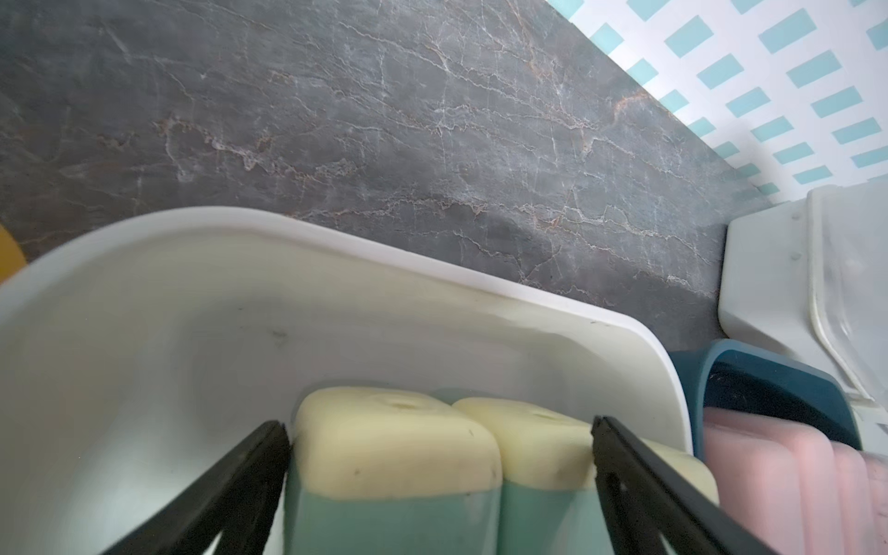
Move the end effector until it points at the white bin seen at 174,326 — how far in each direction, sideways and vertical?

Left: 0.100 metres and up: 0.017 metres.

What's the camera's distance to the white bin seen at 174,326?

0.117 metres.

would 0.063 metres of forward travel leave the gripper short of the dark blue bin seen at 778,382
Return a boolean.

True

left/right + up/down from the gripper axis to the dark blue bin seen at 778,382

Right: 0.281 metres and down: 0.106 metres.

